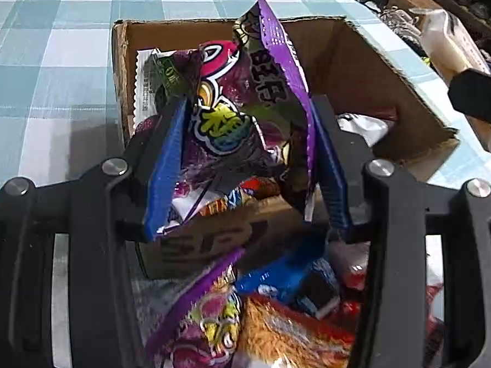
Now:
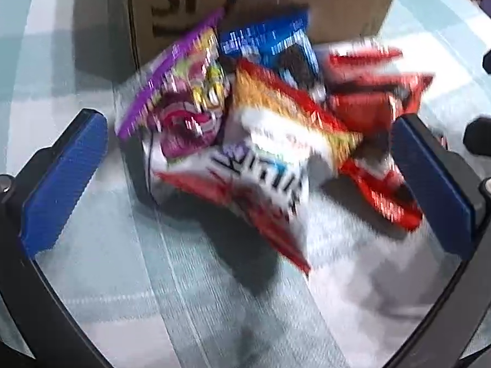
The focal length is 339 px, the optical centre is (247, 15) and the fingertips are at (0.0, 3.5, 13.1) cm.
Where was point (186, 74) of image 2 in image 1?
[200, 316]
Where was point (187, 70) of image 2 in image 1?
[201, 309]
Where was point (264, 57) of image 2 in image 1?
[282, 293]
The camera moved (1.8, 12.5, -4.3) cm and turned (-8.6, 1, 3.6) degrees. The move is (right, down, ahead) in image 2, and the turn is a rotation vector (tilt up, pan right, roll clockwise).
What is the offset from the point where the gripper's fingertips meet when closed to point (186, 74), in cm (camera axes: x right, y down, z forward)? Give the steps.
In image 1: (200, 316)
Lens distortion: too large to triangulate
Estimated depth ≈ 22.0 cm
Right of the camera ≈ -4.1 cm
Down from the camera ≈ 3.9 cm
From the fingertips = (right, down, depth) − fingertips = (-4.1, 3.9, 22.0) − (0.0, 3.5, 13.1) = (-4.1, 0.4, 8.9) cm
Between the fingers? no
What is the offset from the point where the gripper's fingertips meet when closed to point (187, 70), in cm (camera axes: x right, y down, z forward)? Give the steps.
In image 1: (201, 309)
Lens distortion: too large to triangulate
Estimated depth ≈ 22.2 cm
Right of the camera ≈ -4.1 cm
Down from the camera ≈ 3.7 cm
From the fingertips = (right, down, depth) − fingertips = (-4.1, 3.7, 22.2) − (0.0, 3.5, 13.1) = (-4.1, 0.2, 9.1) cm
Between the fingers? no
